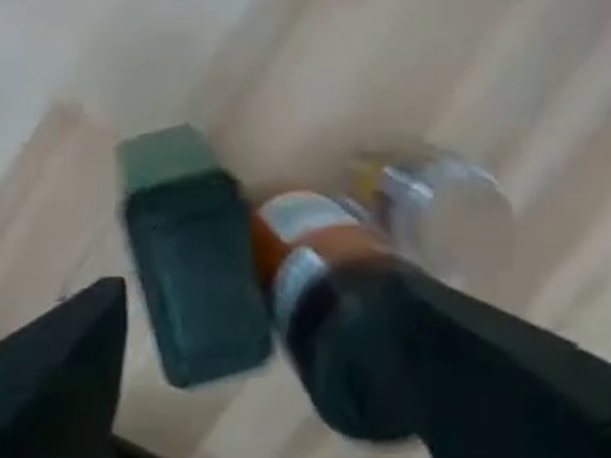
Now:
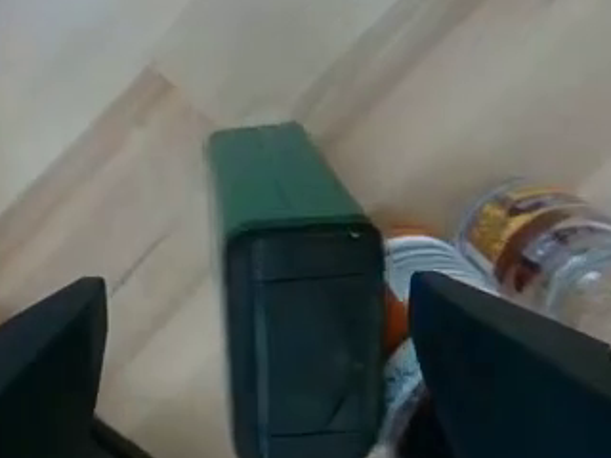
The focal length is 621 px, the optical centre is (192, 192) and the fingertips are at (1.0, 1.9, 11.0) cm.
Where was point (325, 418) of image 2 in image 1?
[227, 332]
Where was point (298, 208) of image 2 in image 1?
[173, 172]
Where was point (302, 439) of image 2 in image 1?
[213, 355]
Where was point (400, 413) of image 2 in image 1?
[285, 309]
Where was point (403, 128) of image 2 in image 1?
[276, 113]
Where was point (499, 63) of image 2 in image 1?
[338, 49]
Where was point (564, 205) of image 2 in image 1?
[410, 150]
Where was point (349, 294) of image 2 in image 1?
[223, 230]
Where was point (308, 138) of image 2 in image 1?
[199, 135]
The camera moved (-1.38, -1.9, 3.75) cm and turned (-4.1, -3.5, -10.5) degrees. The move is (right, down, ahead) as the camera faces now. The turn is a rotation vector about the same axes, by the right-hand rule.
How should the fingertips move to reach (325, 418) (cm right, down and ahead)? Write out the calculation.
Same point in image 1: (227, 332)
Lens distortion: small
With the camera's turn undone = (227, 332) rotated by (4.1, 3.5, 10.5) degrees = (242, 294)
Disparity in y = 294 - 418 = -124 px
Pixels from centre = 294 - 192 = 102 px
Depth = (focal length * move down - pixels from centre * move ahead) / disparity = (621 * (-1.9) - 102 * 3.75) / (-124) = (-1179.9 - 382.5) / (-124) = -1562.4 / (-124) = 12.6 cm
Right of the camera = (x - centre x) * depth / focal length = (325 - 192) * 12.6 / 621 = 2.7 cm
Down from the camera = (y - centre y) * depth / focal length = (418 - 192) * 12.6 / 621 = 4.6 cm
From the fingertips = (right, down, depth) - fingertips = (2.7, 4.6, 12.6) - (1.0, 1.9, 11.0) = (1.7, 2.7, 1.6) cm
Between the fingers? no
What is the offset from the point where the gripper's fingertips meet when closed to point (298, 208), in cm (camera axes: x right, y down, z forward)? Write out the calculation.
Same point in image 1: (173, 172)
Lens distortion: small
With the camera's turn undone = (173, 172) rotated by (4.1, 3.5, 10.5) degrees = (219, 128)
Disparity in y = 128 - 208 = -80 px
Pixels from centre = 128 - 192 = -64 px
Depth = (focal length * move down - pixels from centre * move ahead) / disparity = (621 * (-1.9) - (-64) * 3.75) / (-80) = (-1179.9 - (-240)) / (-80) = -939.9 / (-80) = 11.7 cm
Right of the camera = (x - centre x) * depth / focal length = (298 - 192) * 11.7 / 621 = 2.0 cm
Down from the camera = (y - centre y) * depth / focal length = (208 - 192) * 11.7 / 621 = 0.3 cm
From the fingertips = (right, down, depth) - fingertips = (2.0, 0.3, 11.7) - (1.0, 1.9, 11.0) = (1.0, -1.6, 0.7) cm
Between the fingers? maybe
